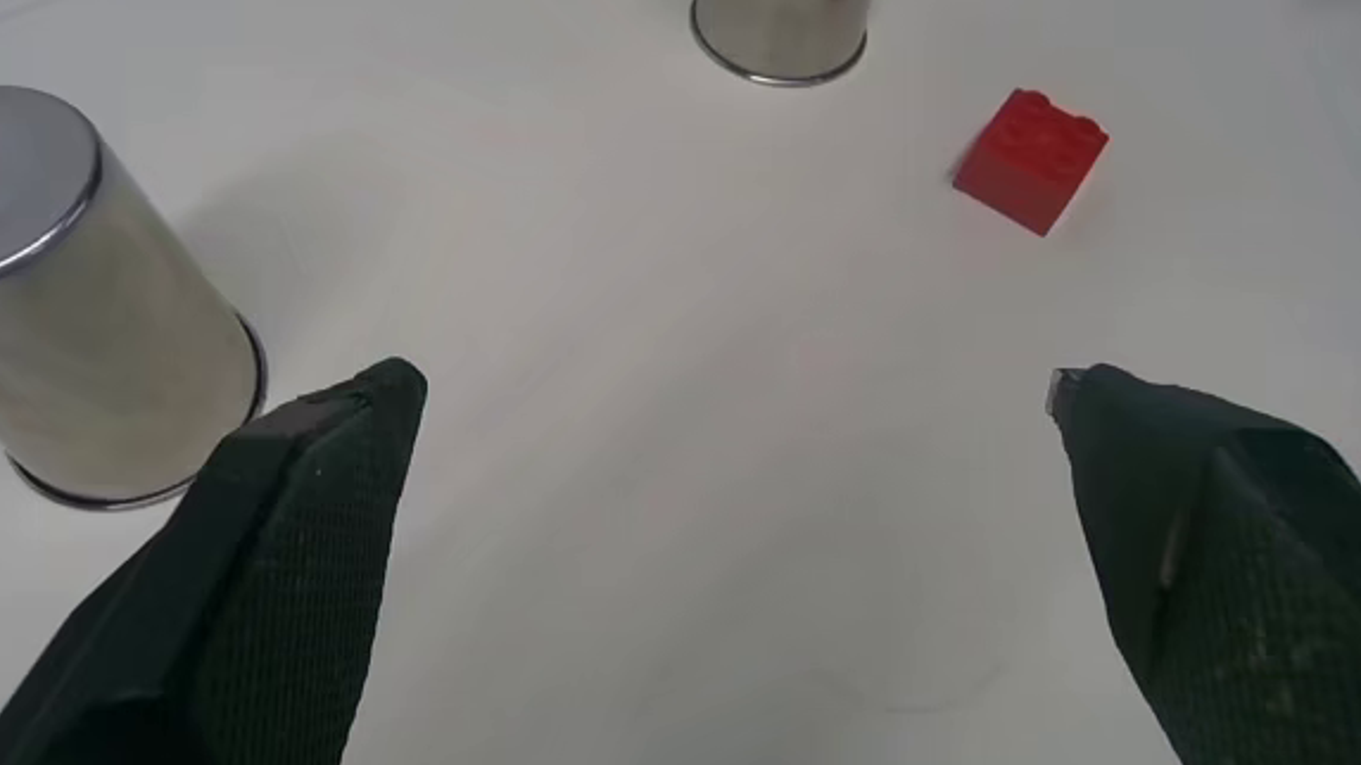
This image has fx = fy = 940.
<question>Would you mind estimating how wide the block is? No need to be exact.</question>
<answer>3 centimeters.</answer>
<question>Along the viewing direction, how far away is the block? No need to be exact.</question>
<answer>27 centimeters.</answer>
